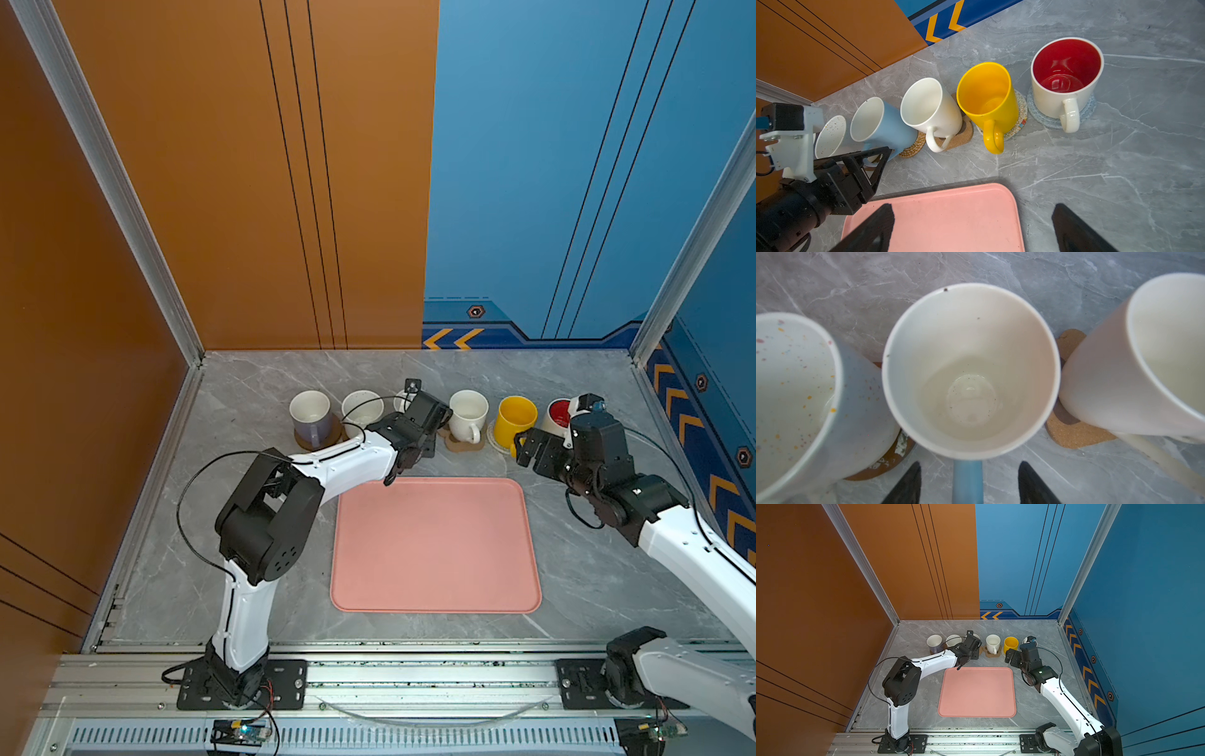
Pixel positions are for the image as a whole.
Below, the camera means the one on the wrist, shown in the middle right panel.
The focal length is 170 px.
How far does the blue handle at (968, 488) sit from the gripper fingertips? 0.9 inches
